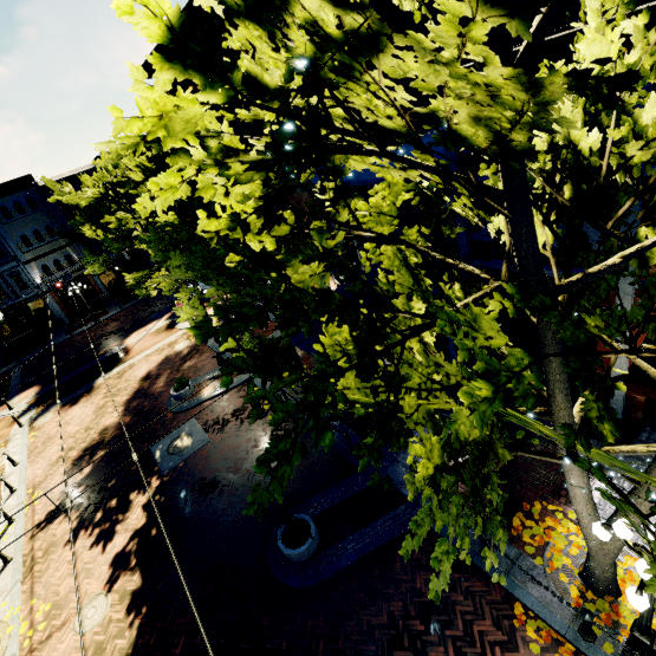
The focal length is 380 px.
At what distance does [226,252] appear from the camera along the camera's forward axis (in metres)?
3.31

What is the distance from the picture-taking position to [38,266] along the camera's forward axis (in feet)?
103

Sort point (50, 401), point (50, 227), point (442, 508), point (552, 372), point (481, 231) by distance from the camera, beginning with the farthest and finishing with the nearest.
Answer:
1. point (50, 227)
2. point (50, 401)
3. point (481, 231)
4. point (552, 372)
5. point (442, 508)

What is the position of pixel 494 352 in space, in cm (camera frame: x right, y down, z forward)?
(564, 80, 1323)

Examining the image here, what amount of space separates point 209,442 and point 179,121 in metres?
14.0

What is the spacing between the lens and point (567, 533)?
8901 mm

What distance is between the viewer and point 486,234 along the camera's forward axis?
10.8 m

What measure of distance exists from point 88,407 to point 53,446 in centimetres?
257

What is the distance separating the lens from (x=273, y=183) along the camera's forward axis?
382 cm

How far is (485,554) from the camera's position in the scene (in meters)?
4.62

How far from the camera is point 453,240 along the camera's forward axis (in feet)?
67.2

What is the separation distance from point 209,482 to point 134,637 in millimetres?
4338

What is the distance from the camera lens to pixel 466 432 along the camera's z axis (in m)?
2.99

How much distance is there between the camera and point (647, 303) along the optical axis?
610cm

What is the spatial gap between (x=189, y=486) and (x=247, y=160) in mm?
13008

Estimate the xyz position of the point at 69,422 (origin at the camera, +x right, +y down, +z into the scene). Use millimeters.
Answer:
(-13456, 4861, 19283)

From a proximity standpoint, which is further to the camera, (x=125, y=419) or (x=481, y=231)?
(x=125, y=419)

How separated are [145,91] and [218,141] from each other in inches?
35.4

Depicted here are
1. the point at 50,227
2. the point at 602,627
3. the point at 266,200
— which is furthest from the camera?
the point at 50,227

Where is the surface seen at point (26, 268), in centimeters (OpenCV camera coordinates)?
(-2566, -507, 3074)

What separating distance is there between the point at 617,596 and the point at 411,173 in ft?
29.3

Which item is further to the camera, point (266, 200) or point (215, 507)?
point (215, 507)

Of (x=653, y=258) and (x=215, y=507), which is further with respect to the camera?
(x=215, y=507)
